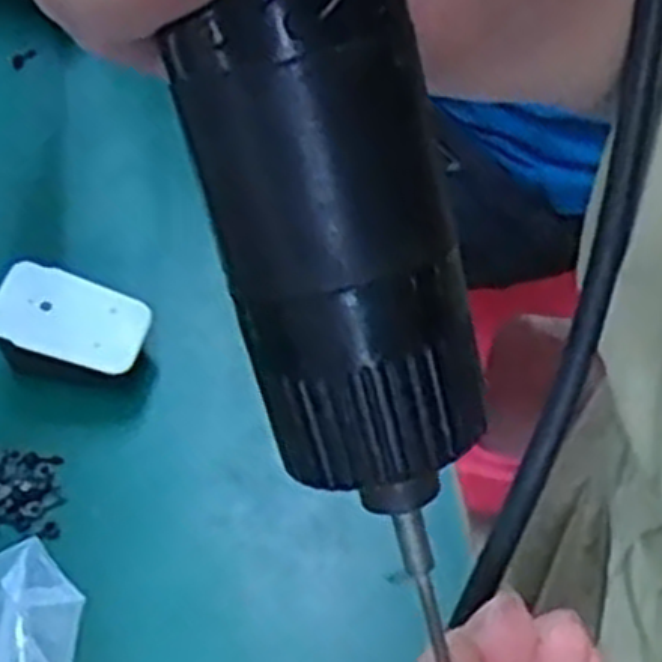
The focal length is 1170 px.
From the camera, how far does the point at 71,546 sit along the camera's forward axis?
502mm

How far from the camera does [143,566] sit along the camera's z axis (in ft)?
1.624

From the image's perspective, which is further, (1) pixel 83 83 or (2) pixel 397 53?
(1) pixel 83 83

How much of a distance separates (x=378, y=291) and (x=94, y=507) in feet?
1.241

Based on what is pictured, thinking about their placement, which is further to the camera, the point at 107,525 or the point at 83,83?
the point at 83,83

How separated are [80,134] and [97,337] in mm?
176

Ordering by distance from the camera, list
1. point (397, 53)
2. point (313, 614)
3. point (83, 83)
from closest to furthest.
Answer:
point (397, 53) < point (313, 614) < point (83, 83)

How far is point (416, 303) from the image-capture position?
0.165 m

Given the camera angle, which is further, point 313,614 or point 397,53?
point 313,614

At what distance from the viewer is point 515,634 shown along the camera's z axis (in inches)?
8.39

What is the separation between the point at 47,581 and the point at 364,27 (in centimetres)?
26.4

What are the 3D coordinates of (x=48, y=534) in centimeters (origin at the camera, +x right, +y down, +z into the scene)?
(-12.3, 8.9, 50.8)

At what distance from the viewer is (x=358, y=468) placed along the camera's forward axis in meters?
0.171

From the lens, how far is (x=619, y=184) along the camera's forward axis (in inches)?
10.19

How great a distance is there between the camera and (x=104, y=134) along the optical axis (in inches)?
26.45

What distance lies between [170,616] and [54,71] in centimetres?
37.2

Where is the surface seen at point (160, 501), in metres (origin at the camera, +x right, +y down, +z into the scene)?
(-0.075, 0.075, 0.515)

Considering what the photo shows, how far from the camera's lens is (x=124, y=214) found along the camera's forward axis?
63.8 cm

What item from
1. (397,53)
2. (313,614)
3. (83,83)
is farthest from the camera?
(83,83)

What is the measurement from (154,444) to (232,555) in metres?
0.070

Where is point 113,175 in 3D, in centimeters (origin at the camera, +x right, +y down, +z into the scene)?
(-12.2, -8.7, 65.6)

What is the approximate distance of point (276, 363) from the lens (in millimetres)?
170

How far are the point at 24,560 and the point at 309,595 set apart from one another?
0.141m
